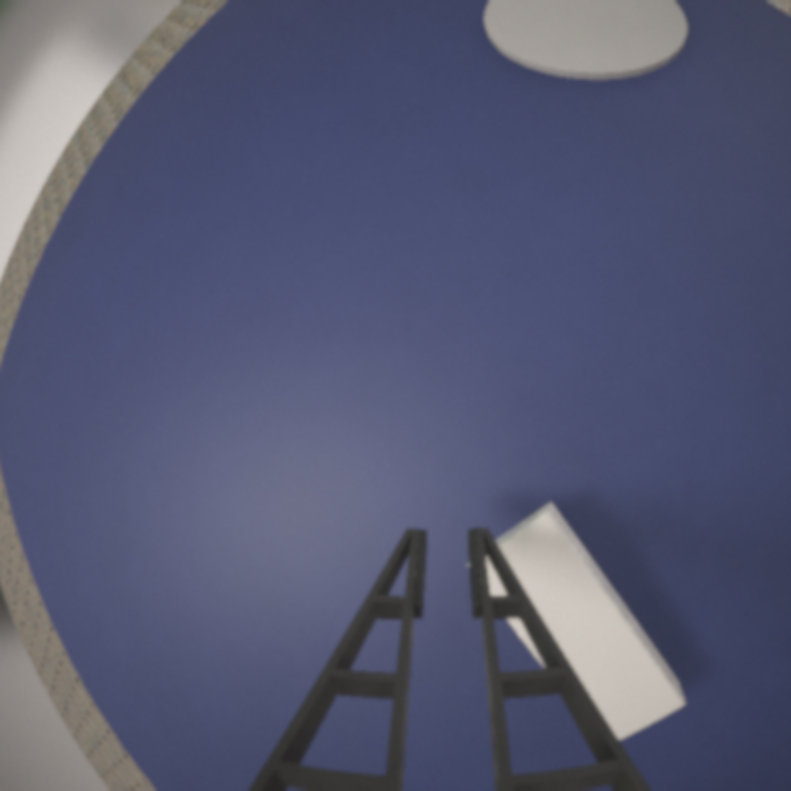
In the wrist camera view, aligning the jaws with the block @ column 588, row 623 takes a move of 4.2 centimetres right and 2.5 centimetres down.
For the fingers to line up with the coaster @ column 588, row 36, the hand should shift 6.4 centimetres right.
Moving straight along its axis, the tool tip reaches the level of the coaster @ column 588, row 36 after 8.4 centimetres.
